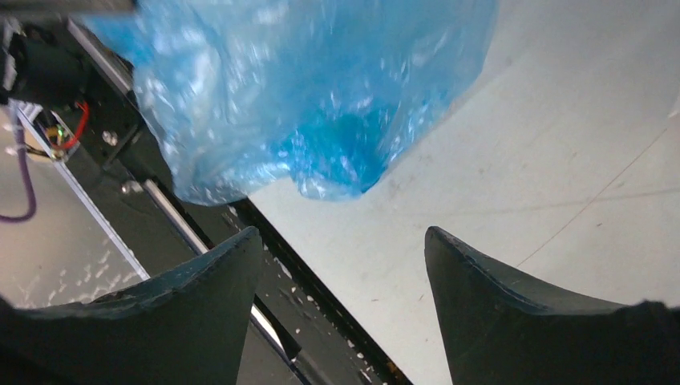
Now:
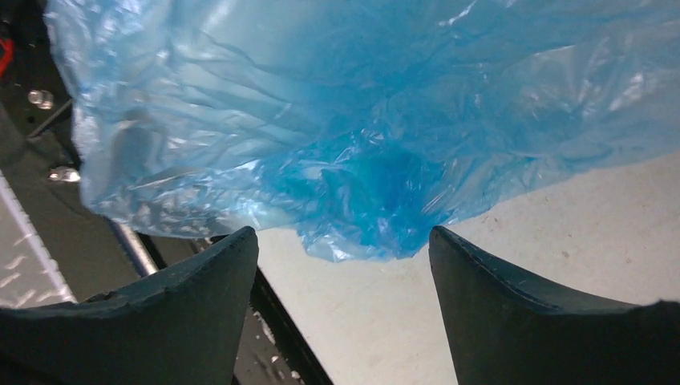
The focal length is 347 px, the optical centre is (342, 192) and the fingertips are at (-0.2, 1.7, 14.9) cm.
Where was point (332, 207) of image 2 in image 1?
[312, 158]
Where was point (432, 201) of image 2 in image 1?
[378, 147]
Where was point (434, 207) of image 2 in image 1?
[380, 150]
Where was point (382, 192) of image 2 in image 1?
[342, 144]
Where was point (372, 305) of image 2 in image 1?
[355, 235]
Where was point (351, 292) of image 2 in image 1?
[339, 228]
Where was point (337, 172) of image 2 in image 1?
[312, 134]
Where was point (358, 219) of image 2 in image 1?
[330, 165]
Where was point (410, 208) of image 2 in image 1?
[363, 154]
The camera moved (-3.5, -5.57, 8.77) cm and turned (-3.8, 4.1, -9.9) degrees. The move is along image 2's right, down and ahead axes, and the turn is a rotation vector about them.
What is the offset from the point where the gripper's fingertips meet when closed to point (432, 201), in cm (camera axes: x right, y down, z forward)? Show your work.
Same point in image 1: (378, 147)
Lens distortion: small
With the camera's turn undone = (378, 147) rotated by (3.8, -4.1, 9.9) degrees = (363, 129)
Shift in y = 129 - 201 = -72 px
Pixels from centre = 129 - 192 = -63 px
Depth = (focal length × move down - pixels from centre × move ahead) / shift = (347 × (-5.57) - (-63) × 8.77) / (-72) = (-1932.79 - (-552.51)) / (-72) = -1380.28 / (-72) = 19.2 cm
Right of the camera = (x - centre x) × depth / focal length = (432 - 342) × 19.2 / 347 = 5.0 cm
Down from the camera = (y - centre y) × depth / focal length = (201 - 192) × 19.2 / 347 = 0.5 cm
Offset = (right, down, depth) - fingertips = (5.0, 0.5, 19.2) - (-0.2, 1.7, 14.9) = (5.2, -1.2, 4.3) cm
Between the fingers? no
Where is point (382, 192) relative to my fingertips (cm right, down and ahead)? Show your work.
Same point in image 1: (342, 144)
Lens distortion: small
With the camera's turn undone = (342, 144) rotated by (3.8, -4.1, 9.9) degrees = (327, 119)
Shift in y = 119 - 192 = -73 px
Pixels from centre = 119 - 192 = -73 px
Depth = (focal length × move down - pixels from centre × move ahead) / shift = (347 × (-5.57) - (-73) × 8.77) / (-73) = (-1932.79 - (-640.21)) / (-73) = -1292.58 / (-73) = 17.7 cm
Right of the camera = (x - centre x) × depth / focal length = (382 - 342) × 17.7 / 347 = 2.0 cm
Down from the camera = (y - centre y) × depth / focal length = (192 - 192) × 17.7 / 347 = 0.0 cm
Offset = (right, down, depth) - fingertips = (2.0, 0.0, 17.7) - (-0.2, 1.7, 14.9) = (2.2, -1.7, 2.8) cm
Between the fingers? no
